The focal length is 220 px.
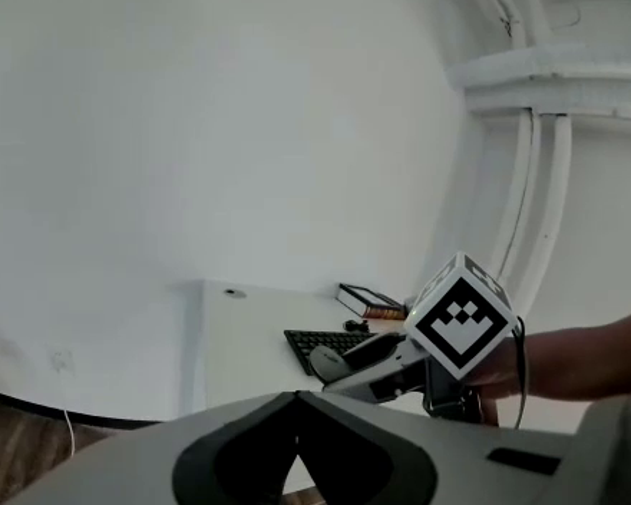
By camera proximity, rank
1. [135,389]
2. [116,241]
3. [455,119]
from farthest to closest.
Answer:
[455,119], [135,389], [116,241]

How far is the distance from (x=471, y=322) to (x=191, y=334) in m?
0.763

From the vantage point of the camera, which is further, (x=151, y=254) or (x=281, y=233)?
(x=281, y=233)

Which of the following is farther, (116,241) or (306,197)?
(306,197)

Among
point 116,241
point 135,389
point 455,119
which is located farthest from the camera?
point 455,119

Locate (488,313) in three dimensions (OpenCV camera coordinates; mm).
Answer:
(134, 43, 142)

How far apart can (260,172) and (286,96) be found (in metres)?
0.262

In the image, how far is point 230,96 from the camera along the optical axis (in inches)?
21.52

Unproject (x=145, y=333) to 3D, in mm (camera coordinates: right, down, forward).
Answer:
(-559, 258, 554)

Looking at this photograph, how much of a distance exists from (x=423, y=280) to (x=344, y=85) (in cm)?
96.6

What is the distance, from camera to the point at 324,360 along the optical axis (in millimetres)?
235

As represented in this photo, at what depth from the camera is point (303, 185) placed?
27.85 inches

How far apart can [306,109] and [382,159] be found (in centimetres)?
34.6

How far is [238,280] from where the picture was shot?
674 mm

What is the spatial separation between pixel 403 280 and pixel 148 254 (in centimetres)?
105.9

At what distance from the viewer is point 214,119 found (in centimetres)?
54.3

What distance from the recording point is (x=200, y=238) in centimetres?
59.4

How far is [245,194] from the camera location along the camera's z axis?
63.2 cm

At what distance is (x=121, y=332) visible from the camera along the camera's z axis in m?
0.514

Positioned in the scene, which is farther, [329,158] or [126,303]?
[329,158]

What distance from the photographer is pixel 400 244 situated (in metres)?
0.967

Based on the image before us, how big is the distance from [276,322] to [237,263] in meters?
0.270

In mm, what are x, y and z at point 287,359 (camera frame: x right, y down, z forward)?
(-47, 190, 353)
